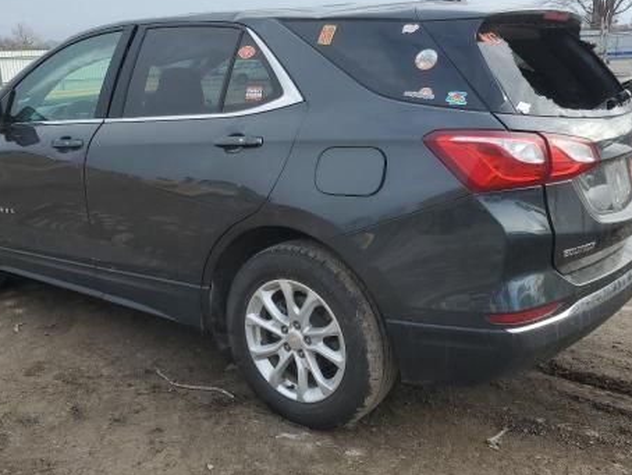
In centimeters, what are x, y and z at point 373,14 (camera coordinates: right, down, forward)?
(24, -91, 298)

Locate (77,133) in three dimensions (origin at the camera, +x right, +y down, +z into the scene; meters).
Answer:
(-1.28, -0.56, 3.81)

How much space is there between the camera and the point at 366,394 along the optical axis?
2912 mm

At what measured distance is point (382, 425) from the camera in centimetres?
322

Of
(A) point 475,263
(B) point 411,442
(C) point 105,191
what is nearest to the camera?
(A) point 475,263

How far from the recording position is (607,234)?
2919 mm

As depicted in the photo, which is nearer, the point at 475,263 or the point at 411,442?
the point at 475,263

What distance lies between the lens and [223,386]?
3.59 metres

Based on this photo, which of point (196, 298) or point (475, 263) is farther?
point (196, 298)

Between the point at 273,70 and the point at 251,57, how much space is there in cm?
17

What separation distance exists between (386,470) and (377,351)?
1.49ft

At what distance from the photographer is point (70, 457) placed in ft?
9.68

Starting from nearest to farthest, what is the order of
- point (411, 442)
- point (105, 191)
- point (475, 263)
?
point (475, 263)
point (411, 442)
point (105, 191)

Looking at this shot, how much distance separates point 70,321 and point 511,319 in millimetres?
2850

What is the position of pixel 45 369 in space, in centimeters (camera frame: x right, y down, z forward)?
(-141, 69, 377)

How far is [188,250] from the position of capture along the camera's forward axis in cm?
335

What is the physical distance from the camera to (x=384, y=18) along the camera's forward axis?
9.62ft

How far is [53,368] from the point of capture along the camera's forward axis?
3788 mm

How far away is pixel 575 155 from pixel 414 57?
2.28 feet

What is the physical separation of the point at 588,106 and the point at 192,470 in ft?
7.10

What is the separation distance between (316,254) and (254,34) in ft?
3.49

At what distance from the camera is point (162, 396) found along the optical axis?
11.4ft

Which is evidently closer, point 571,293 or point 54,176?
point 571,293
